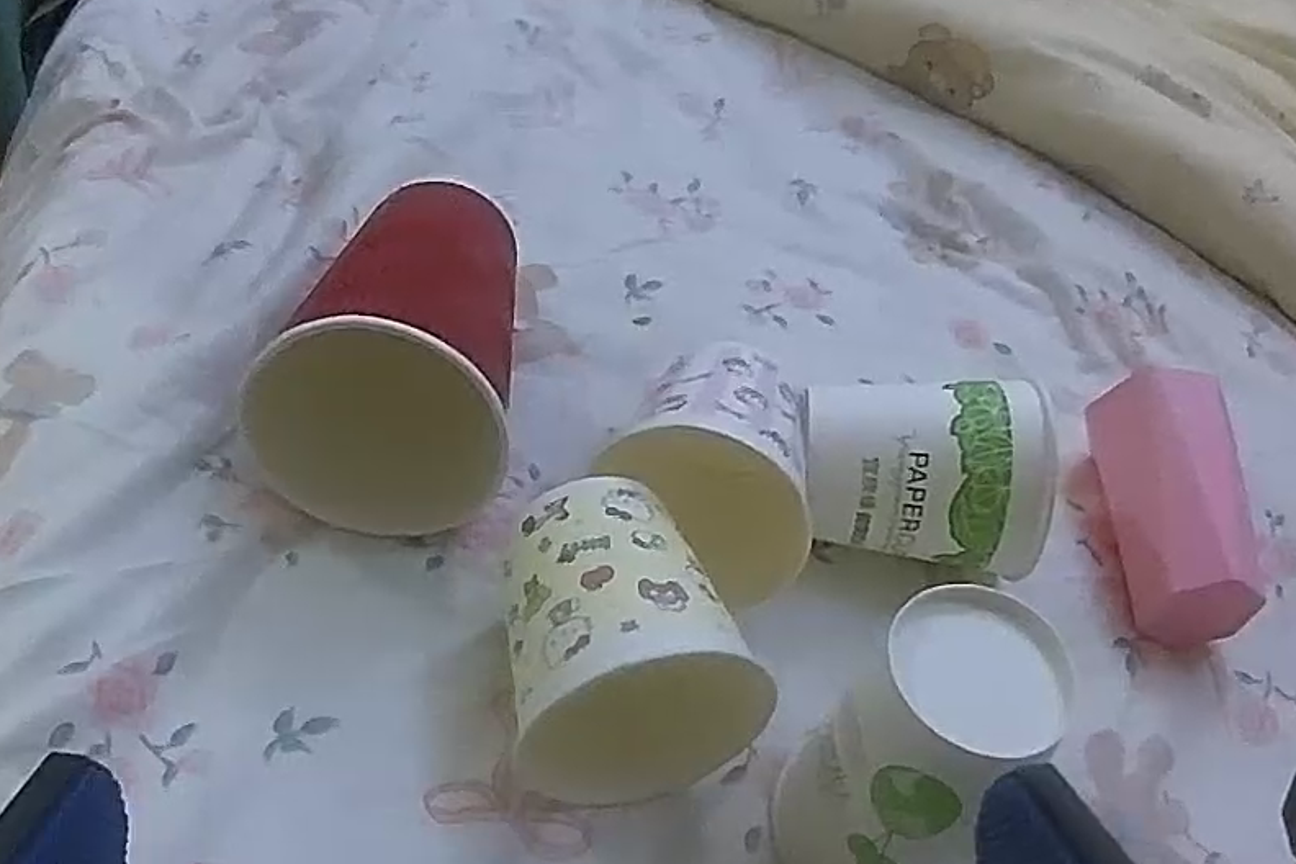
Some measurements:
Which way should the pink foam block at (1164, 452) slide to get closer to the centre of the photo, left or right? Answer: left
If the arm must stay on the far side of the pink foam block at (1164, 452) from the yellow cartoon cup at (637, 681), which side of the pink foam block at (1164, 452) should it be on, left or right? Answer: right
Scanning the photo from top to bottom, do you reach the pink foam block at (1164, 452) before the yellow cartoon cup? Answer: yes
